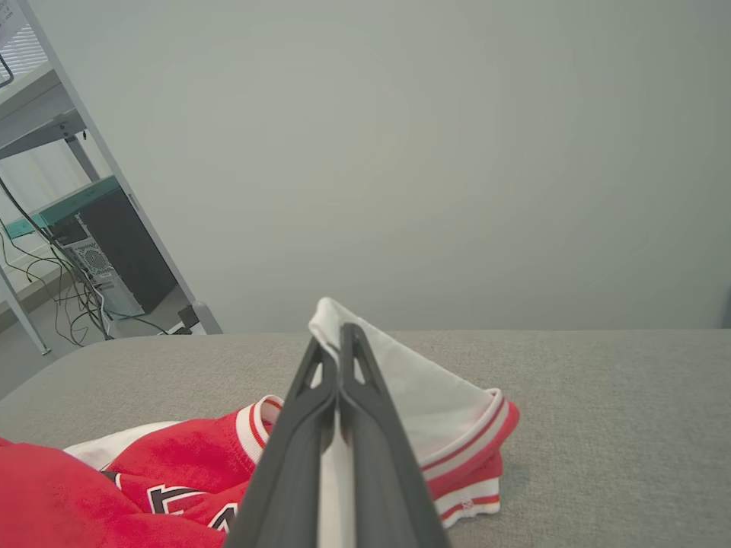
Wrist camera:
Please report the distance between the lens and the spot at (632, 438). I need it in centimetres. 21.6
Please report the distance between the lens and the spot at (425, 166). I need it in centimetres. 50.0
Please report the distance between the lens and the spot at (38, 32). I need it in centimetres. 48.3
